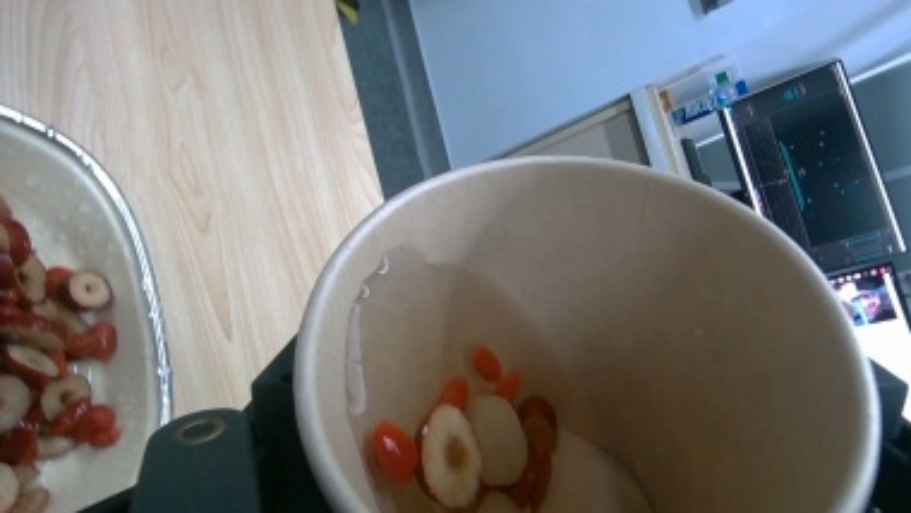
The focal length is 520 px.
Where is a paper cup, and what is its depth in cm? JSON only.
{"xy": [684, 276], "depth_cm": 10.0}
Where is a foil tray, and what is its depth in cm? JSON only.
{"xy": [135, 279], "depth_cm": 17.6}
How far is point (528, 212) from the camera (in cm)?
10.3
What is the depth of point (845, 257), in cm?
154.3
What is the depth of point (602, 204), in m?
0.102
